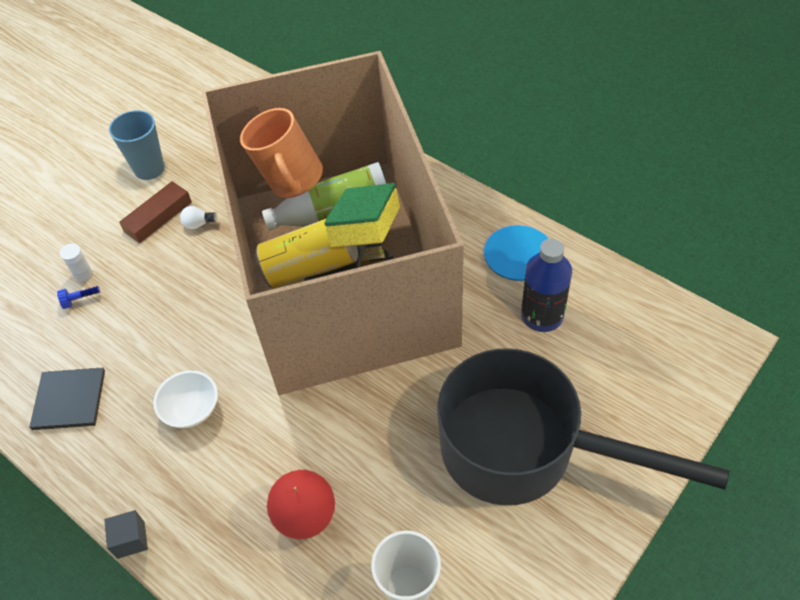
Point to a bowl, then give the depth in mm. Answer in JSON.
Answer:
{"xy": [185, 399], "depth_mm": 1133}

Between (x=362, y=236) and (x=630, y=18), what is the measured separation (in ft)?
6.849

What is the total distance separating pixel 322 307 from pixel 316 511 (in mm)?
238

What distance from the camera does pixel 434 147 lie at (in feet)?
8.014

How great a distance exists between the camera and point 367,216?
1004mm

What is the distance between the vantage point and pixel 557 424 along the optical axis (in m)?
1.083

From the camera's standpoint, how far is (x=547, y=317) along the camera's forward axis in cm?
114.2

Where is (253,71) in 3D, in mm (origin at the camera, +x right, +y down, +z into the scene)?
(-268, -418, 1536)

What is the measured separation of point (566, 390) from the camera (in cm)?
103.1

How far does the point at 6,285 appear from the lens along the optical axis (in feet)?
4.166

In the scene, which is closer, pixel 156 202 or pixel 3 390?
pixel 3 390

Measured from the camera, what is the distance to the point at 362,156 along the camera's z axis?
135.1 cm

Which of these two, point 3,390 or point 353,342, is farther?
point 3,390

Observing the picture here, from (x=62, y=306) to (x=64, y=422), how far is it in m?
0.192

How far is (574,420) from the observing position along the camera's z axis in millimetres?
1019

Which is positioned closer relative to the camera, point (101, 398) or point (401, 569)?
point (401, 569)

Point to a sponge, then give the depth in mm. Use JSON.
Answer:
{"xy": [362, 215], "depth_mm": 1010}

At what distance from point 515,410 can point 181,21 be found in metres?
2.259

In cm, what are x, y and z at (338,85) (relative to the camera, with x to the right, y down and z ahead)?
(-9.0, -31.3, 122.6)
